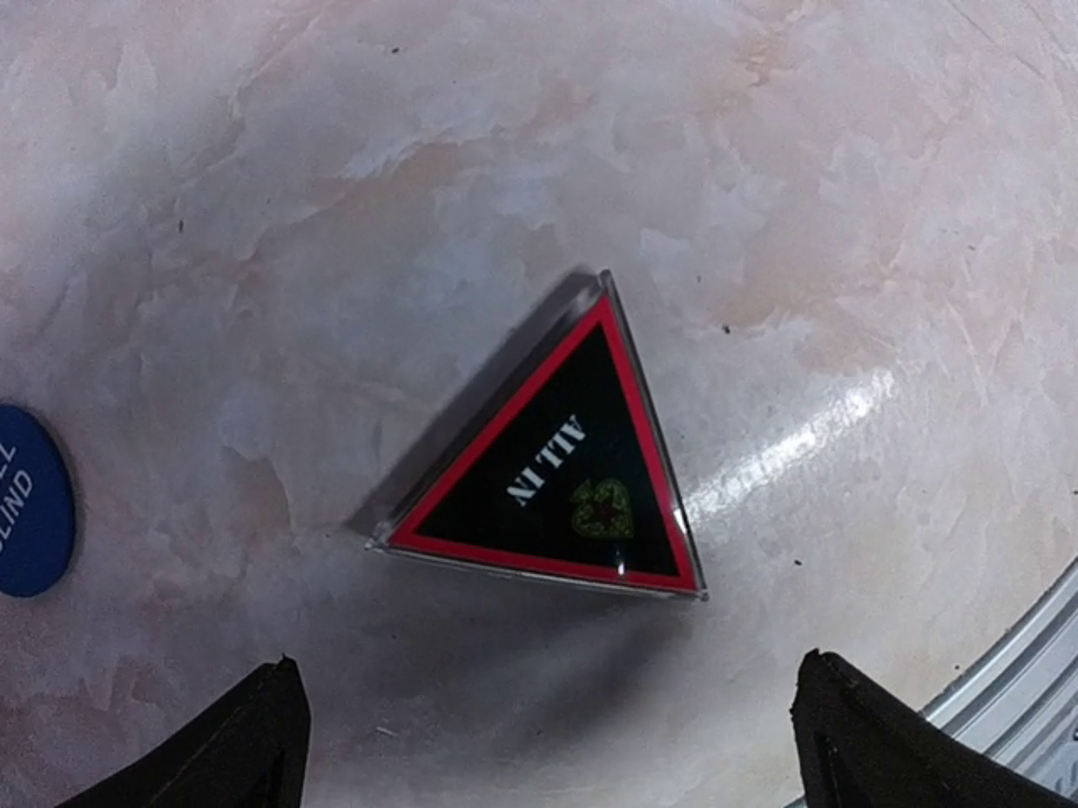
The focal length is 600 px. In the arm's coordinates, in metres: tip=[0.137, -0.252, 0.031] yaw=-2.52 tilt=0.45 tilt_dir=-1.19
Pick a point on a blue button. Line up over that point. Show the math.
Blue button: at (36, 480)
Spot straight below the gripper: (533, 641)
Offset right in the picture ≈ -0.116 m
Offset up in the picture ≈ 0.035 m
Picture right, in the arm's axes = (cos(yaw), sin(yaw)) = (cos(-2.52), sin(-2.52)) = (-0.813, -0.582)
Picture up, in the arm's axes = (-sin(yaw), cos(yaw)) = (0.582, -0.813)
Move = offset right × picture right + offset up × picture up = -0.116 × (-0.813, -0.582) + 0.035 × (0.582, -0.813) = (0.115, 0.039) m
Goal = tip + move = (0.137, -0.252) + (0.115, 0.039) = (0.252, -0.213) m
Distance to move = √(0.115² + 0.039²) = 0.121 m
Lined up before moving (within 0.02 m)? 0.121 ≥ 0.02, so no
